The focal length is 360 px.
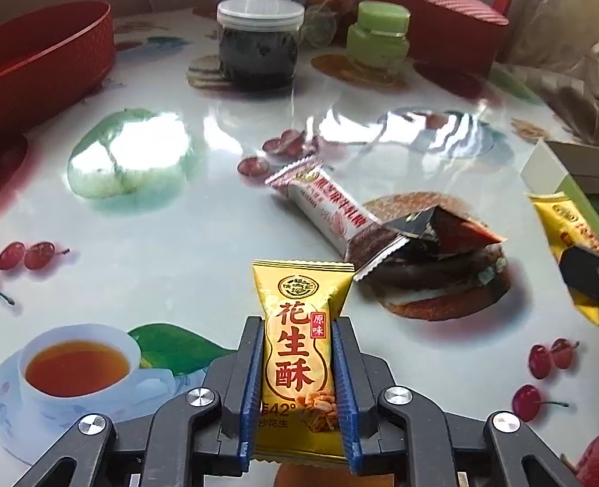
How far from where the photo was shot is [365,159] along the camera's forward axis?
225 millimetres

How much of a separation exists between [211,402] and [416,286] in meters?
0.123

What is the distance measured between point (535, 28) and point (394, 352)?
2.471 feet

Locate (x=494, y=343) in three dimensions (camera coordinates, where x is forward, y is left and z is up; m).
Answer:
(0.154, -0.097, -0.050)

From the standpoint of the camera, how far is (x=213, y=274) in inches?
6.33

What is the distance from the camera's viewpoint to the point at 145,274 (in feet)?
0.511

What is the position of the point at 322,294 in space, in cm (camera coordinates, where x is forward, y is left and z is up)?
(12.4, -0.8, -1.8)

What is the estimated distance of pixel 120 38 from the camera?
0.322 metres

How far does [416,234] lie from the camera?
0.171m

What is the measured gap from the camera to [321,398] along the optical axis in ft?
0.306

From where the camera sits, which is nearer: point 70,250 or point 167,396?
point 167,396

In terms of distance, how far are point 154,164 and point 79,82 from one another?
0.126 m

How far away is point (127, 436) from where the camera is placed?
2.62 inches

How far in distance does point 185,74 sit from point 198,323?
0.739 ft

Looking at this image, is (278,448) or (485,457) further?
(278,448)

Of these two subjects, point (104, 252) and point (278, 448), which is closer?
point (278, 448)

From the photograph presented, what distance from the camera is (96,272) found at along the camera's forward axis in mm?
152
